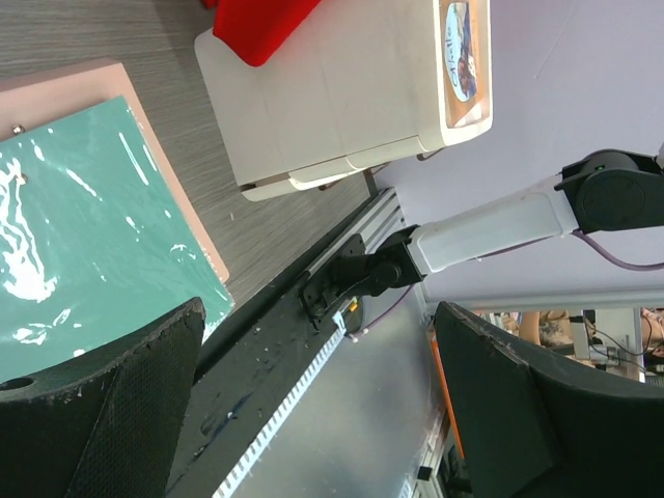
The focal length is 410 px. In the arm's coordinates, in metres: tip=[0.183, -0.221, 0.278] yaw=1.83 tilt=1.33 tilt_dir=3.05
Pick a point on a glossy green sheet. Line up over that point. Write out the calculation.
Glossy green sheet: pixel (102, 254)
Where the gripper would land: (38, 329)
Offset right in the image ≈ 0.034 m
Offset up in the image ≈ 0.061 m
Image right, in the arm's axes = (cos(yaw), sin(yaw)) = (cos(1.83), sin(1.83)) = (-0.256, 0.967)
Image up, in the arm's axes = (-sin(yaw), cos(yaw)) = (-0.967, -0.256)
Move = offset right × image right + offset up × image up = 0.034 × (-0.256, 0.967) + 0.061 × (-0.967, -0.256) = (-0.068, 0.017) m
Target = tip + move = (0.183, -0.221) + (-0.068, 0.017) = (0.115, -0.204) m
Length of the move = √((-0.068)² + 0.017²) = 0.070 m
Already lined up (within 0.02 m)? 0.070 ≥ 0.02, so no
